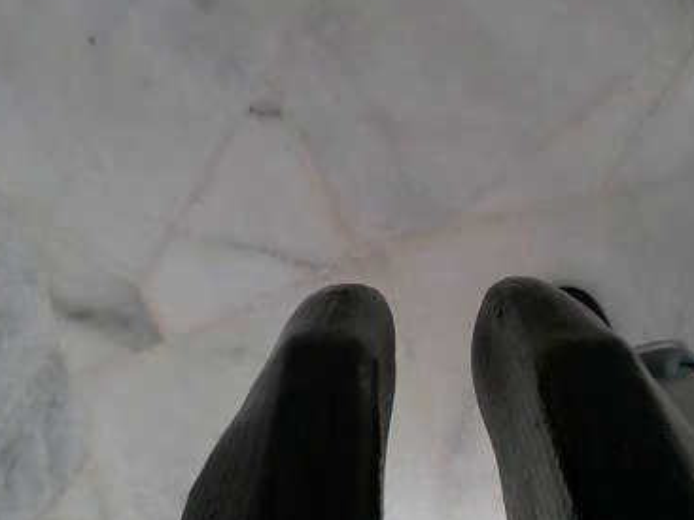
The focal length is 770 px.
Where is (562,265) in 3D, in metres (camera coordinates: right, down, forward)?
(0.182, 0.005, 0.645)

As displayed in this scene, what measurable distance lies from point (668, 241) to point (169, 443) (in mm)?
482

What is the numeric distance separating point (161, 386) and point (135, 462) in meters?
0.077

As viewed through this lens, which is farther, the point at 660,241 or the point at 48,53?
the point at 48,53

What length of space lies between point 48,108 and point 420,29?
378 millimetres

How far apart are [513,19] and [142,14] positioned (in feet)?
1.160

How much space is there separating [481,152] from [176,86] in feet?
0.972

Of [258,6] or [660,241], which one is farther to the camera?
[258,6]

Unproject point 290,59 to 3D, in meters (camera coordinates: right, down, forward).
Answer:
(-0.052, -0.184, 0.711)

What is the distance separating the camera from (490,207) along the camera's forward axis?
66.2cm

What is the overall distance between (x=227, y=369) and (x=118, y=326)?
11.9 cm

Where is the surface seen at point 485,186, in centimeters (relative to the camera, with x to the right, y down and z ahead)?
(12.0, -6.4, 66.4)

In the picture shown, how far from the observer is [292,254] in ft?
2.313

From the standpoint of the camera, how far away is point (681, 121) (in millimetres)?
627

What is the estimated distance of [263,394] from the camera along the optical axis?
72mm

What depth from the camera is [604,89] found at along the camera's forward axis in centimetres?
64.3

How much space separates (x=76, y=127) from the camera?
0.765 m

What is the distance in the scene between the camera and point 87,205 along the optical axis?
0.759m

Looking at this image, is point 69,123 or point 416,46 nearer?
point 416,46

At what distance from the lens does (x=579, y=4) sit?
25.64 inches

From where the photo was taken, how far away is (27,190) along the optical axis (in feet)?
2.551
